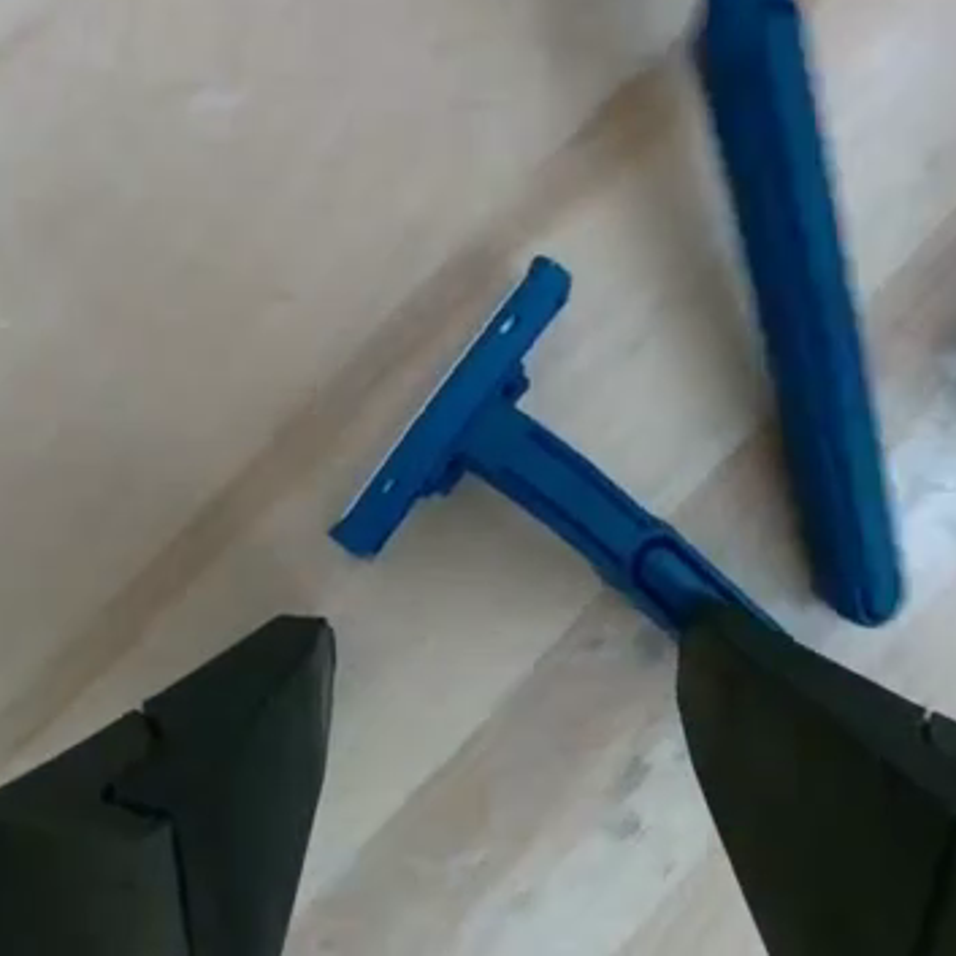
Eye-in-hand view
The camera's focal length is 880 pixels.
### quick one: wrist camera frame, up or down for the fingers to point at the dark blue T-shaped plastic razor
up

